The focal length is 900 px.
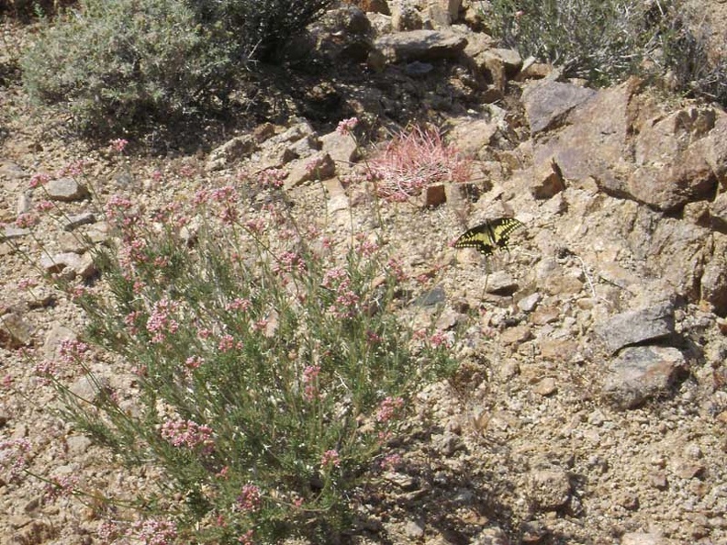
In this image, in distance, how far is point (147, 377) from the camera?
4.02 metres

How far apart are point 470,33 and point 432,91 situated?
119 centimetres

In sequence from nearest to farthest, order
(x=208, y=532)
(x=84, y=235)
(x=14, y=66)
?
(x=208, y=532) < (x=84, y=235) < (x=14, y=66)

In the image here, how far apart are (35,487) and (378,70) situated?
4577mm

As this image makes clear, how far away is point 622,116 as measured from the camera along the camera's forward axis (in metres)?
5.37

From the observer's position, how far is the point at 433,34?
757 cm

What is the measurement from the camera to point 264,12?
22.5ft

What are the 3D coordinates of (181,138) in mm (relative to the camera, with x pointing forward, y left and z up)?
(6500, 1322, 976)

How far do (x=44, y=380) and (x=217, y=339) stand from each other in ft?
2.30

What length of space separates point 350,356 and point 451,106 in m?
3.83

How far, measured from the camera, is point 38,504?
400 centimetres

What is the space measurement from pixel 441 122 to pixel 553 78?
0.89 metres

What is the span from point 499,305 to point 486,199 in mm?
1036

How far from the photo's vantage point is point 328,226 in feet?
18.1

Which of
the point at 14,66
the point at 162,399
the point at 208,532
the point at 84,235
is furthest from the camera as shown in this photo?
the point at 14,66

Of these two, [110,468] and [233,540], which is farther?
[110,468]

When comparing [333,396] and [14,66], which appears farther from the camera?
[14,66]

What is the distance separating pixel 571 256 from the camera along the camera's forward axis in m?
5.02

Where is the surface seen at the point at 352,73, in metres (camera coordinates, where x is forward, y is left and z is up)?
(7.41, 0.09, 1.64)

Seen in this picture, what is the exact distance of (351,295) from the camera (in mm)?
3609

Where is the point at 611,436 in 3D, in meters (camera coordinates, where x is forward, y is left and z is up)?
(4.18, -1.16, -0.77)

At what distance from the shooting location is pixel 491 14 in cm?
813
